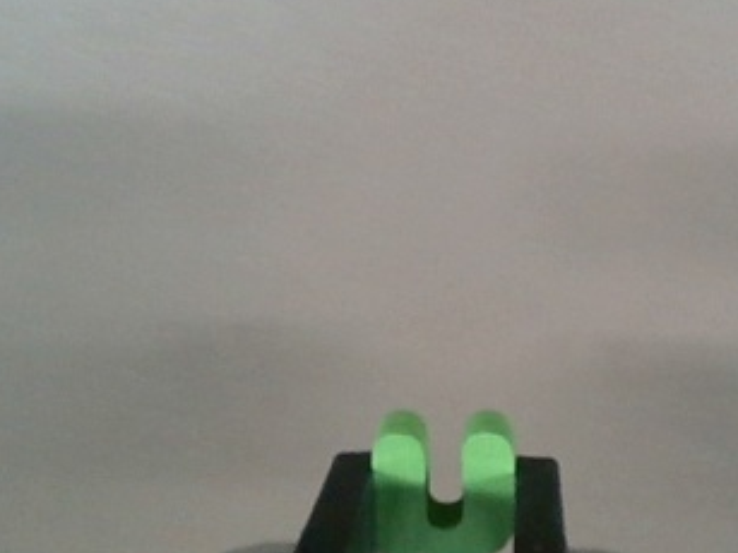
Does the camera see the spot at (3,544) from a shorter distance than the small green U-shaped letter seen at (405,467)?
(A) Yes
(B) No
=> B
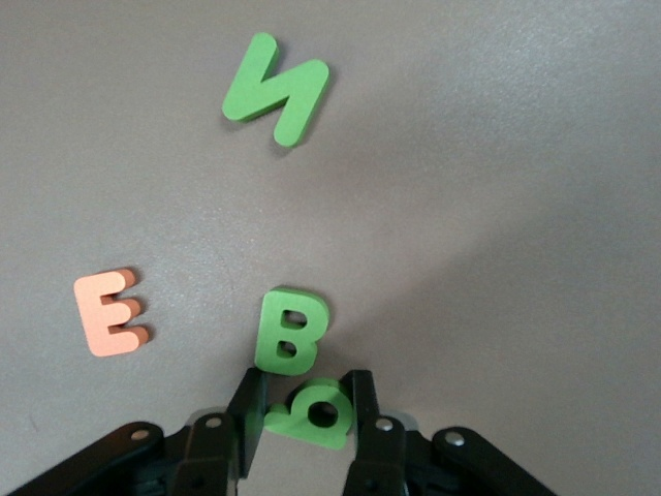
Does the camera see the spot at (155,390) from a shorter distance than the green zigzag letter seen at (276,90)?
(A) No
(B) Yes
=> A
